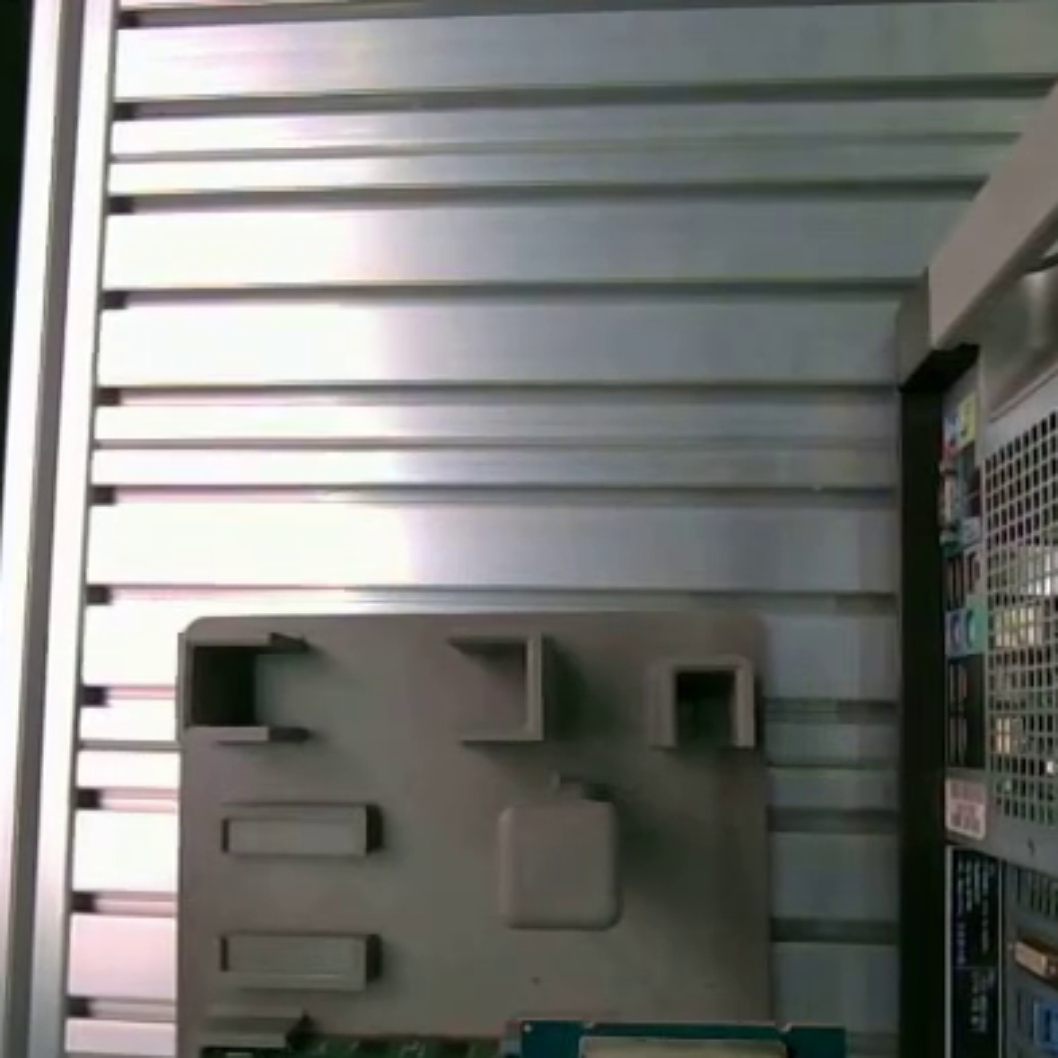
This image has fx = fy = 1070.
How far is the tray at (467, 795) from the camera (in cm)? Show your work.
Real size: about 21.6 cm
Edges: (179, 900), (771, 894)
Apparent size = sqrt((771 - 179)^2 + (900 - 894)^2) = 592 px
Depth = focal length * real size / apparent size = 1070 * 21.6 / 592 = 39.0 cm
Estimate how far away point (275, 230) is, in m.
0.419
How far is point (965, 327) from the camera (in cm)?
32.0
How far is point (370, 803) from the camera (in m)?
0.393
